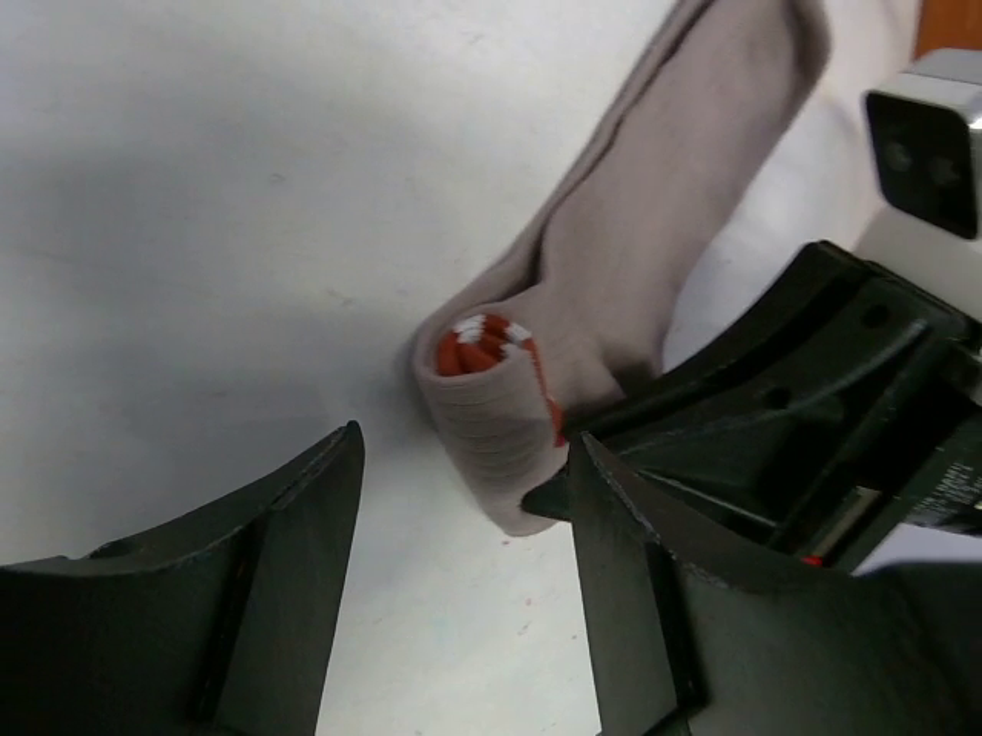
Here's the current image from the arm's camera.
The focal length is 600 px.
1. Which direction and how far sideways to align the fingertips with the sock? Reply in plain English.
1.0 in right, approximately.
2. The sock — how far ahead of the fingertips along the approach axis? Reply in plain English.
About 2.0 in.
